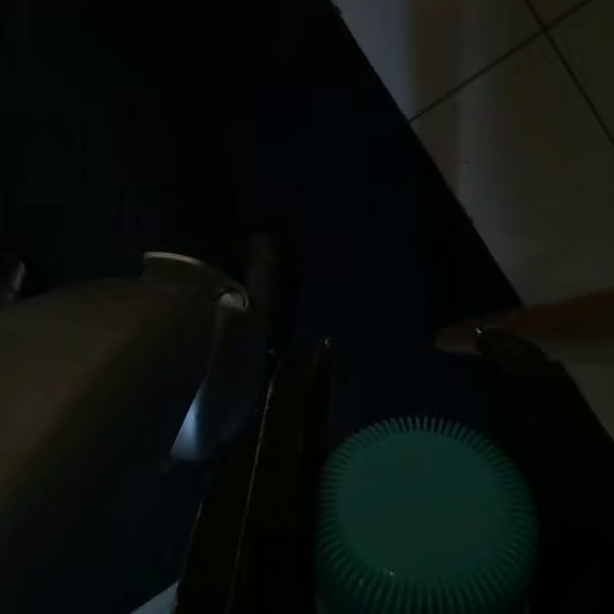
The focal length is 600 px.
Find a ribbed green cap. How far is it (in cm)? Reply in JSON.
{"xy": [428, 528], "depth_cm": 7.0}
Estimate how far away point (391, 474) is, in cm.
7.5
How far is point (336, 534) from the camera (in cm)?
7.0
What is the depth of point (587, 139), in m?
0.657
